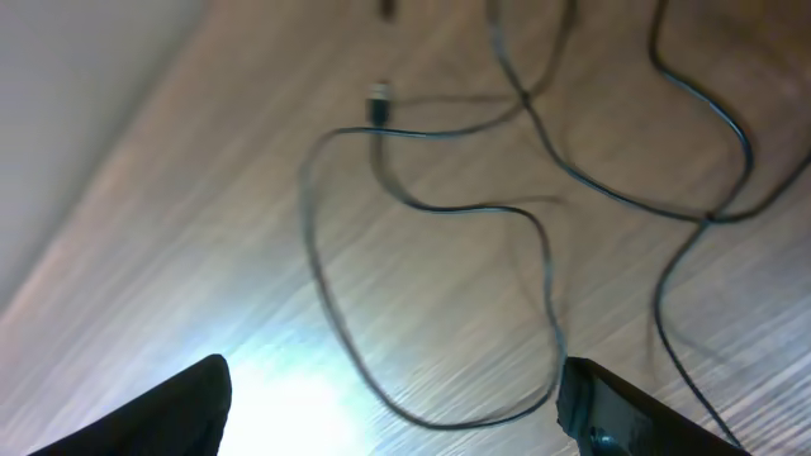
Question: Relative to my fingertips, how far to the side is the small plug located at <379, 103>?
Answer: Just about 0.8 in left.

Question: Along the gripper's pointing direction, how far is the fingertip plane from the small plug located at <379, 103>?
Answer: 10.5 in more.

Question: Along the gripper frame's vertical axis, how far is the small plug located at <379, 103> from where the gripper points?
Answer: Jog 1.0 in up.

